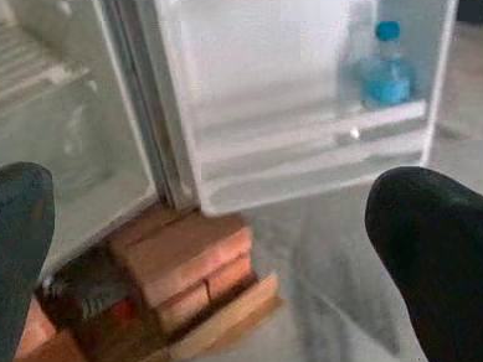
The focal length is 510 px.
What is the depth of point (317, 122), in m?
0.707
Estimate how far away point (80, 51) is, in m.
0.758
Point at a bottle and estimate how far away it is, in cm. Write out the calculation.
Location: (386, 70)
Edge pixels: (388, 21), (388, 105)
Span in the image = 105 - 21 = 84 px
Real span ~ 11.1 cm
Distance = focal length * real span / span in the image = 510 * 11.1 / 84 = 67.4 cm
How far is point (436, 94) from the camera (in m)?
0.664
